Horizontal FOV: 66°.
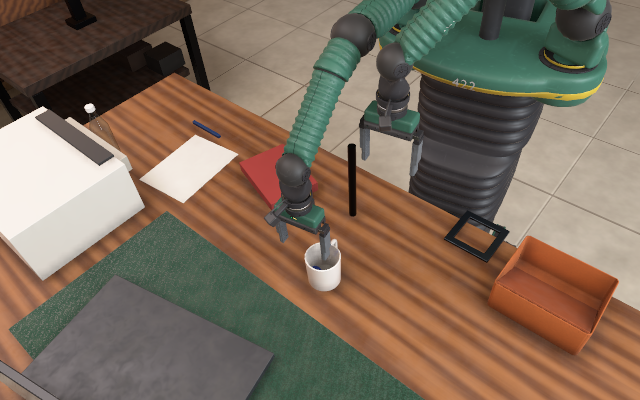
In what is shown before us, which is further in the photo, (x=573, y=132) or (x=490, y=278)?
(x=573, y=132)

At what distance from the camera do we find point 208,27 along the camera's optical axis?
12.647 feet

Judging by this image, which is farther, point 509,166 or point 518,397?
point 509,166

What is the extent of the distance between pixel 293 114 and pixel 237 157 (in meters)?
1.45

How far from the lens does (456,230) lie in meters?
1.37

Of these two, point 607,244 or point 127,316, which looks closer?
point 127,316

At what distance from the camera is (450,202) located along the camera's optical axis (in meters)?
1.51

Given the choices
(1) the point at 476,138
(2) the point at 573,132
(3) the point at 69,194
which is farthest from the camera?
(2) the point at 573,132

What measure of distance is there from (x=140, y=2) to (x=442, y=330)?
2.42 meters

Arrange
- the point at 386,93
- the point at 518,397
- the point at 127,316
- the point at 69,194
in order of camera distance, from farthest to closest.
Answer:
1. the point at 69,194
2. the point at 127,316
3. the point at 518,397
4. the point at 386,93

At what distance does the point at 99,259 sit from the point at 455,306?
96.8 centimetres

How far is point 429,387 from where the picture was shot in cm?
108.3

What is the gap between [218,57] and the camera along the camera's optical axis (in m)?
3.54

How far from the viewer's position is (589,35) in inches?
42.20

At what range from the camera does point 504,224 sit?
7.704ft

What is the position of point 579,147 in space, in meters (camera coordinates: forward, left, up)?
(2.680, -1.406, 0.284)

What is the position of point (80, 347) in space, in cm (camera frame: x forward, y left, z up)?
(117.3, 56.8, -35.0)

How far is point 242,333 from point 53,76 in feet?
5.65

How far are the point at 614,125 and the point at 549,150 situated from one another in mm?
456

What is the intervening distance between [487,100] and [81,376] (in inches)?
46.97

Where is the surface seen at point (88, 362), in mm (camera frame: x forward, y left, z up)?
(1146, 536, -376)

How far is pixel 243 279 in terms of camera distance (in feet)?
4.26

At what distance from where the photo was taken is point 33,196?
1310mm
